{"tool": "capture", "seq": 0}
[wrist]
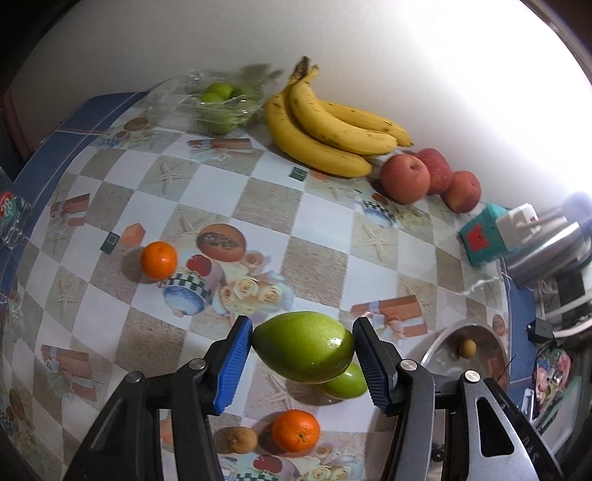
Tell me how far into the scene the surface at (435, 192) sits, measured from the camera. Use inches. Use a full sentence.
Seen from the camera, the surface at (435, 192) lies at a depth of 12.4 inches.
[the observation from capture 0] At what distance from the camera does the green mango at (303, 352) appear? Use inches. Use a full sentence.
The green mango at (303, 352) sits 3.7 inches from the camera.
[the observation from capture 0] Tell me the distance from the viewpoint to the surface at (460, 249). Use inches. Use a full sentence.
The scene depth at the surface at (460, 249) is 11.8 inches.
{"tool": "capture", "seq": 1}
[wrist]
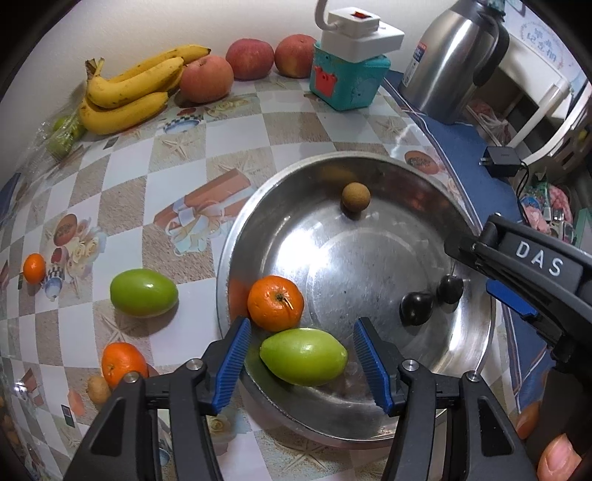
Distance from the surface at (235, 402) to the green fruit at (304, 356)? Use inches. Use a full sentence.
A straight line from the green fruit at (304, 356) to the surface at (235, 402) would be 2.7 inches long.
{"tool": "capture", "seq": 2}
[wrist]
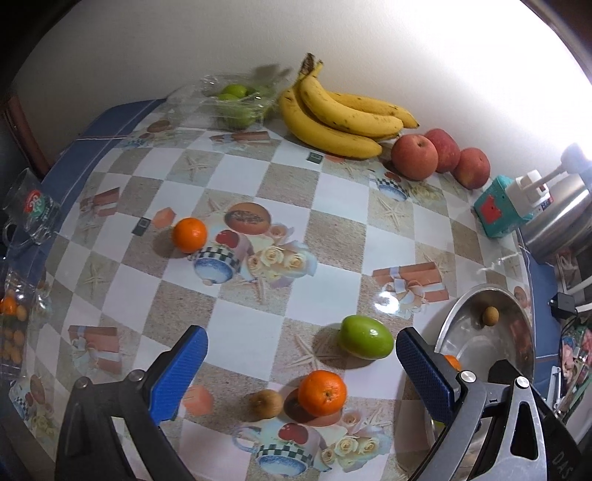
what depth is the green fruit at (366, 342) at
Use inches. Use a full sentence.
From the lens, the green fruit at (366, 342) is about 6.6 inches away.
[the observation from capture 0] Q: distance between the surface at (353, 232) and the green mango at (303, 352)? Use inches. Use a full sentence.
In the real scene, the surface at (353, 232) and the green mango at (303, 352) are separated by 7.3 inches, point to point.
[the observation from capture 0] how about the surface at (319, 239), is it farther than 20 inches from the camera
Nope.
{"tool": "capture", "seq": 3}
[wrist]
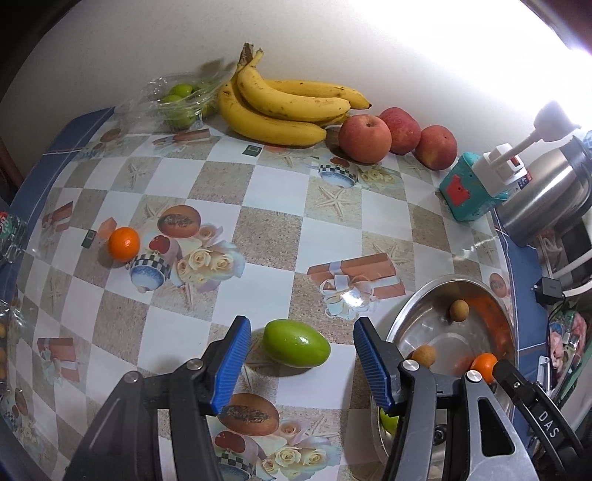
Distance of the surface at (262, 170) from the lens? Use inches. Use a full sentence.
The surface at (262, 170) is at a depth of 9.9 inches.
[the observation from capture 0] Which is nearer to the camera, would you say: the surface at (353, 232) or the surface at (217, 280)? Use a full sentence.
Of the surface at (353, 232) and the surface at (217, 280), nearest the camera position is the surface at (217, 280).
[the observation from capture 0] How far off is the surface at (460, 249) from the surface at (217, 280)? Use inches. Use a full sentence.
Between the surface at (217, 280) and the surface at (460, 249), the distance is 13.8 inches.
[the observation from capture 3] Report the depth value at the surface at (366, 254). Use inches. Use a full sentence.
The estimated depth of the surface at (366, 254) from the camera is 9.0 inches.
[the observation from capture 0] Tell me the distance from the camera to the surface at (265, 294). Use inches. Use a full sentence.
Relative to the camera, the surface at (265, 294) sits at a depth of 8.1 inches.
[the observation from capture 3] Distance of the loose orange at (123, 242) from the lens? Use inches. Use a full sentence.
Seen from the camera, the loose orange at (123, 242) lies at a depth of 6.6 inches.
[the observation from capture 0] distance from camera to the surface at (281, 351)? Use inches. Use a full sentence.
The scene depth at the surface at (281, 351) is 3.8 inches.
